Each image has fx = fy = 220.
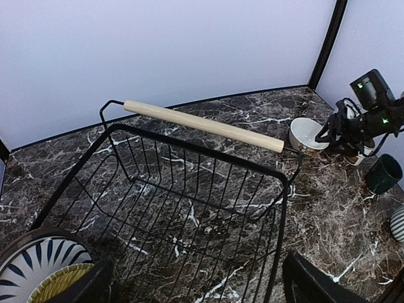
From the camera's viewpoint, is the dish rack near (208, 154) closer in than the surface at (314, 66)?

Yes

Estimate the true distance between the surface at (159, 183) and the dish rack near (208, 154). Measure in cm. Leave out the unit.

17.6

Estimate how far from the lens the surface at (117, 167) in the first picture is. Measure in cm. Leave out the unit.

44.4

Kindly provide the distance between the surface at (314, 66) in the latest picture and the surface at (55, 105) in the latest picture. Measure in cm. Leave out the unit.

94.1

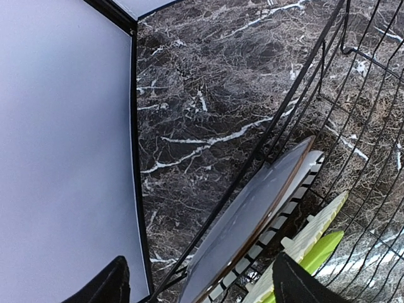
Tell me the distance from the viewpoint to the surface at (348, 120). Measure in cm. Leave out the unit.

25.2

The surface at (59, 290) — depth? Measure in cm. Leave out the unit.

22.0

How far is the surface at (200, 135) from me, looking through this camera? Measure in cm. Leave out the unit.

33.9

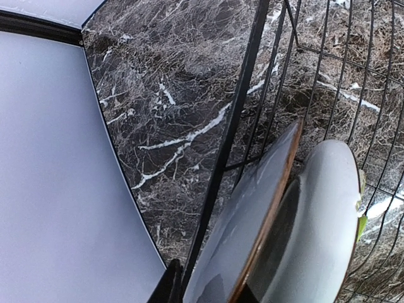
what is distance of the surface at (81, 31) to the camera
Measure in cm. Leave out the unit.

38.9

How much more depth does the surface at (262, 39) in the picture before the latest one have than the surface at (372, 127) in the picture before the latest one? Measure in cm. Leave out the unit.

7.7

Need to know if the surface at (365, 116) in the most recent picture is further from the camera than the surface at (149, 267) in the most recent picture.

No

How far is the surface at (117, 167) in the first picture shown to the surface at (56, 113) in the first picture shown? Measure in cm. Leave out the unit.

27.7

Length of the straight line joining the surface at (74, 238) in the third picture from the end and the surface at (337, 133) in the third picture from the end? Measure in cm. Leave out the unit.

53.1

